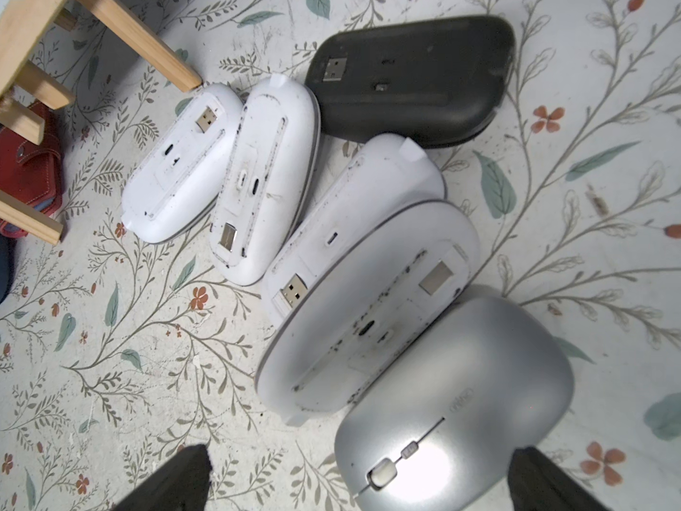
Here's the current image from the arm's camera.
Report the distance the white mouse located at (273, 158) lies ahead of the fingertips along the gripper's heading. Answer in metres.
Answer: 0.115 m or so.
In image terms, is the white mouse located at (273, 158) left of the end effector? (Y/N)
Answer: Y
